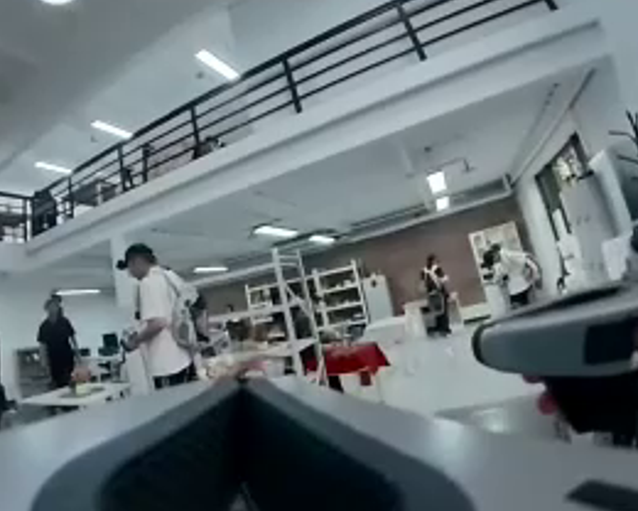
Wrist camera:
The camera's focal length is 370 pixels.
Prompt: Judge whether the point at (150, 99) lies more than 4.5 m away from the camera.
Response: yes

Prompt: Tell me the distance from the camera to the point at (447, 1). Give it in meters.
Response: 3.08 m

Prompt: Under 6 m from the camera, the point at (202, 146)?
Response: yes

